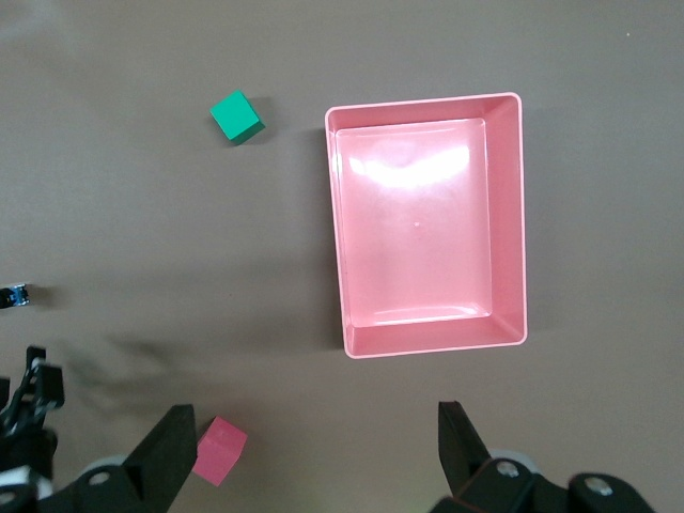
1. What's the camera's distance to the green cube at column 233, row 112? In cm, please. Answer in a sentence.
Along the camera's viewing axis, the green cube at column 233, row 112 is 54.7 centimetres out.
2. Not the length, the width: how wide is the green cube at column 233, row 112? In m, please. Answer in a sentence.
Width-wise, the green cube at column 233, row 112 comes in at 0.051 metres.
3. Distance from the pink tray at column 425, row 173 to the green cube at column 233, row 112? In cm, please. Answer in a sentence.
In the real scene, the green cube at column 233, row 112 and the pink tray at column 425, row 173 are separated by 28.1 centimetres, point to point.
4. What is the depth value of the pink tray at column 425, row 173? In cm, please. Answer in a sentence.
Looking through the camera, the pink tray at column 425, row 173 is about 60.4 centimetres away.
